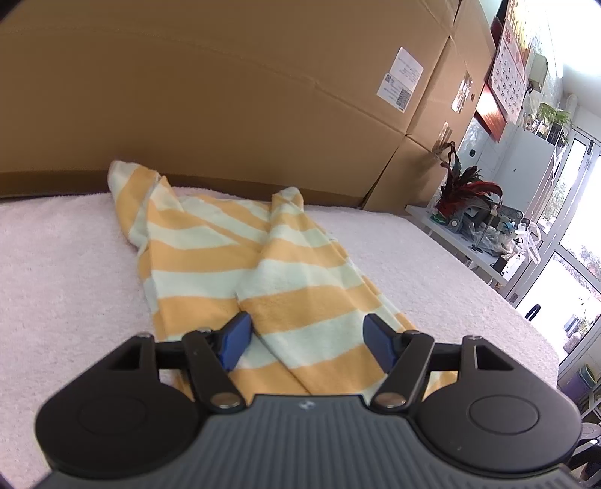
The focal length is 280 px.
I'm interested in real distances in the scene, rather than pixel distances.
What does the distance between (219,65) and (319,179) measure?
22.5 cm

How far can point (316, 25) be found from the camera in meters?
0.23

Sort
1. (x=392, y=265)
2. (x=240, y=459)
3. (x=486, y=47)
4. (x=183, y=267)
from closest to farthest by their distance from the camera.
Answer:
(x=240, y=459) < (x=183, y=267) < (x=392, y=265) < (x=486, y=47)

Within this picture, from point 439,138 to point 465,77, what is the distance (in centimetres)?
15.6

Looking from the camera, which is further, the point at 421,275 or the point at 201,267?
the point at 421,275

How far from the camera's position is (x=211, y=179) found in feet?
1.00

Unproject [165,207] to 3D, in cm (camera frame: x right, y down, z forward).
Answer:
(-11.9, -3.6, 20.7)

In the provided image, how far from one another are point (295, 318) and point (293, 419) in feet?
0.38

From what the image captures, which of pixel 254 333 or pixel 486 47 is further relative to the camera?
pixel 486 47

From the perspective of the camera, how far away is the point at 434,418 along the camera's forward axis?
4.8cm

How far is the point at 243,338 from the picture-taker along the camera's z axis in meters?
0.13

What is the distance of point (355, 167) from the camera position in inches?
16.62

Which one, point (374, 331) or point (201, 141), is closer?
point (374, 331)

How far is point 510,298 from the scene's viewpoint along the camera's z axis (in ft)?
5.68

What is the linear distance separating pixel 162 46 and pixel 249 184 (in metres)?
0.20

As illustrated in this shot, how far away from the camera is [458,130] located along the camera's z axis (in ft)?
1.85

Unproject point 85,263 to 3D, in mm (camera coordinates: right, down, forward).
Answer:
(-154, 8, 146)

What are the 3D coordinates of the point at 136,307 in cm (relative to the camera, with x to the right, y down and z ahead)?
(-10.4, 3.3, 14.2)

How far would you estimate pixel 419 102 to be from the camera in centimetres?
39.9

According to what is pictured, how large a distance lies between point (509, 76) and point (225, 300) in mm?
964

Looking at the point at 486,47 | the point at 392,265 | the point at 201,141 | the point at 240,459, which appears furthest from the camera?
the point at 486,47

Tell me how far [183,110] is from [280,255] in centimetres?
17.6

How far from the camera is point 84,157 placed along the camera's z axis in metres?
0.20
